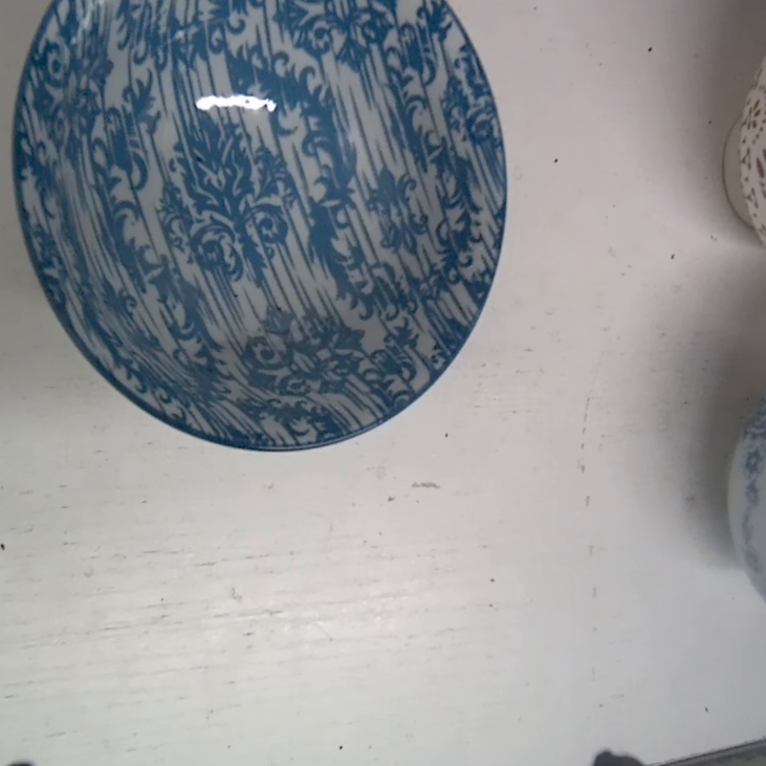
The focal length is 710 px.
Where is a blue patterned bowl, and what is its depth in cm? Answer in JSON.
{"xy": [259, 155], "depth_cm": 20.7}
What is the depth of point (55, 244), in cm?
15.2
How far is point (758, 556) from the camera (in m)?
0.248
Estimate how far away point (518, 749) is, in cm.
26.8
